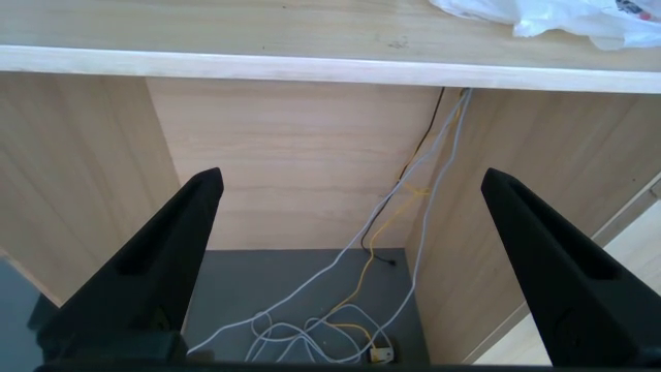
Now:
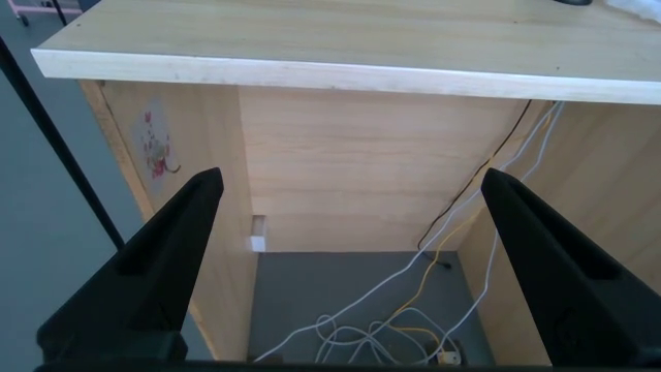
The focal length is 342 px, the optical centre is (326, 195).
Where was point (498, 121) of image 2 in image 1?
[414, 116]
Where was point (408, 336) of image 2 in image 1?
[343, 332]
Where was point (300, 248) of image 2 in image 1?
[244, 244]
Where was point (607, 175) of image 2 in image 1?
[503, 167]
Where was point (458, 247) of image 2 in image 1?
[404, 244]
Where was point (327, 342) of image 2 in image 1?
[261, 338]
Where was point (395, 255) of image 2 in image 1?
[339, 252]
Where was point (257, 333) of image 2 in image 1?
[192, 327]
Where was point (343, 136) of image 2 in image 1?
[260, 132]
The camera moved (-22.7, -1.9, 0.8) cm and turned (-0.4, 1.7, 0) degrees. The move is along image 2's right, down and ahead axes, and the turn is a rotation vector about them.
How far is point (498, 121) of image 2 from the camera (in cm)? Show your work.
Same point in image 1: (414, 116)
Lens distortion: small
Corrected for the turn = (414, 116) rotated by (0.4, -1.7, 0) degrees = (403, 114)
Parallax in x = 403 − 498 = -95 px
Pixels from centre = 403 − 326 = 77 px
Depth = (focal length × move right − pixels from centre × move ahead) / parallax = (342 × (-22.7) − 77 × 0.8) / (-95) = (-7763.4 − 61.6) / (-95) = -7825 / (-95) = 82.4 cm
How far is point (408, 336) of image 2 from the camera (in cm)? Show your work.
Same point in image 1: (343, 332)
Lens distortion: small
Corrected for the turn = (343, 332) rotated by (0.4, -1.7, 0) degrees = (333, 329)
Parallax in x = 333 − 408 = -75 px
Pixels from centre = 333 − 326 = 7 px
Depth = (focal length × move right − pixels from centre × move ahead) / parallax = (342 × (-22.7) − 7 × 0.8) / (-75) = (-7763.4 − 5.6) / (-75) = -7769 / (-75) = 103.6 cm
